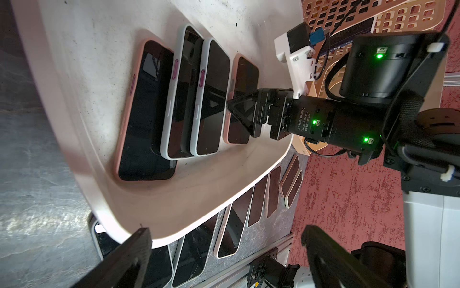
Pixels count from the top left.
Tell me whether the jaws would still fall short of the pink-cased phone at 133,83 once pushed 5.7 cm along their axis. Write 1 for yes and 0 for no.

1

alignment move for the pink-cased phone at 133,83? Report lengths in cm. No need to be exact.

10 cm to the left; 6 cm up

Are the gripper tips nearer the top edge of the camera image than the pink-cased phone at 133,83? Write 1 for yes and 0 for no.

0

